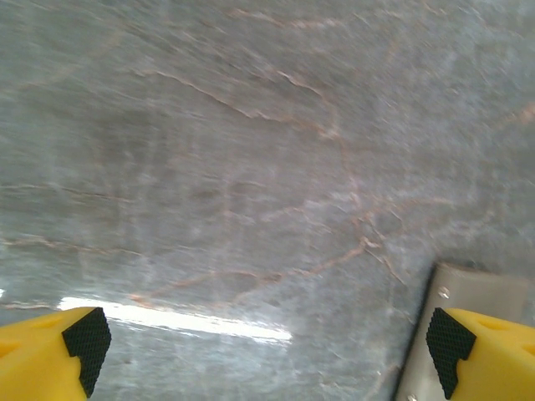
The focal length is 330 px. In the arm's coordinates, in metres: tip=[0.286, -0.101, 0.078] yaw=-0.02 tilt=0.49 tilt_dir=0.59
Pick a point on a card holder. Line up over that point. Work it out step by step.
Card holder: pixel (476, 292)
Going straight down, the gripper lands at: (209, 251)
Gap right in the image ~ 0.175 m
Gap up in the image ~ -0.051 m
Image right, in the arm's axes = (cos(yaw), sin(yaw)) = (cos(-0.02), sin(-0.02)) = (1.000, -0.020)
Image up, in the arm's axes = (-sin(yaw), cos(yaw)) = (0.020, 1.000)
Move = gap right * image right + gap up * image up = 0.175 * (1.000, -0.020) + (-0.051) * (0.020, 1.000) = (0.174, -0.054) m
Target = tip + move = (0.286, -0.101) + (0.174, -0.054) = (0.460, -0.155) m
Distance to move = sqrt(0.174**2 + (-0.054)**2) = 0.182 m
Lined up to begin with (within 0.02 m)? 0.182 >= 0.02, so no
